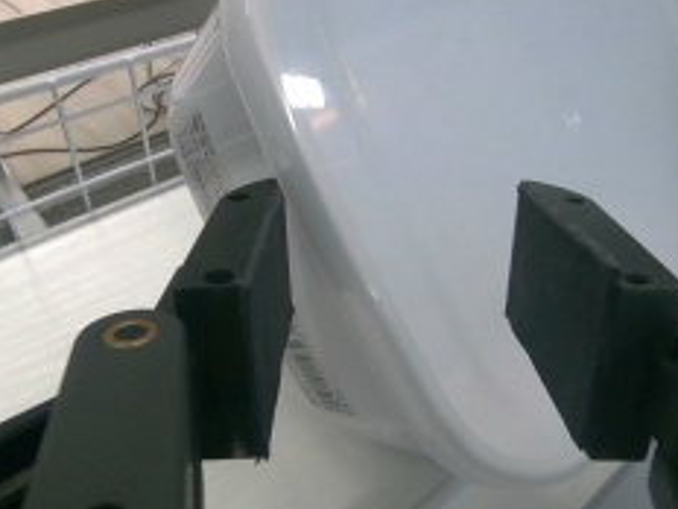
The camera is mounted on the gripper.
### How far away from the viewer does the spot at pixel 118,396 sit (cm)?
6.5 centimetres

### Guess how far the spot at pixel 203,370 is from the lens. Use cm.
8.2 centimetres

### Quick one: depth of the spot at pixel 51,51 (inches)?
60.3 inches

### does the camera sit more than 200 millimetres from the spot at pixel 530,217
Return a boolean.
false

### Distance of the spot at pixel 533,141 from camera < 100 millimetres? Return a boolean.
false

